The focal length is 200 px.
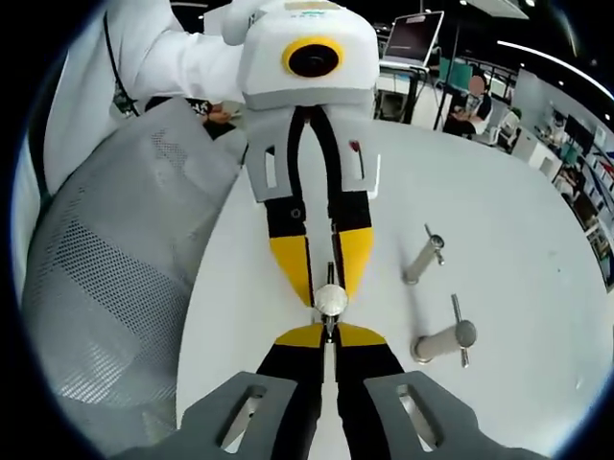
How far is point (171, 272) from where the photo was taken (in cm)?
19.0

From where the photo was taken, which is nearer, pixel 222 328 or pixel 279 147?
pixel 279 147

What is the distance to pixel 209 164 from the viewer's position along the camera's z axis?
0.827 feet

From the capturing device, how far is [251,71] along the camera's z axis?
0.073 m

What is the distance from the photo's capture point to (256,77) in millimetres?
77

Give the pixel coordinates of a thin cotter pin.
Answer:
(330, 273)

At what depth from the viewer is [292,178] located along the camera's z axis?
0.379 ft

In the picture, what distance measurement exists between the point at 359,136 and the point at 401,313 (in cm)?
15.1

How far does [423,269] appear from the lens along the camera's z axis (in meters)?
0.162

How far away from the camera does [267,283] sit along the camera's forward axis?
18.3 centimetres

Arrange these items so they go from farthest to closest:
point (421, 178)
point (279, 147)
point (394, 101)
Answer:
point (394, 101)
point (421, 178)
point (279, 147)

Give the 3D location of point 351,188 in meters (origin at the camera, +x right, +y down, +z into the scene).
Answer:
(0.018, -0.027, 0.116)

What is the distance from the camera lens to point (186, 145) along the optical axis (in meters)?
0.211

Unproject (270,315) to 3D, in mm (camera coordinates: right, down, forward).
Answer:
(-44, 71, 163)

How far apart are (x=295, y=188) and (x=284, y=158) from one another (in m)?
0.019

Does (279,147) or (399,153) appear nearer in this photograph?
(279,147)

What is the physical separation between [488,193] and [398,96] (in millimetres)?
2442

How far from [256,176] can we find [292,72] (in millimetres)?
63
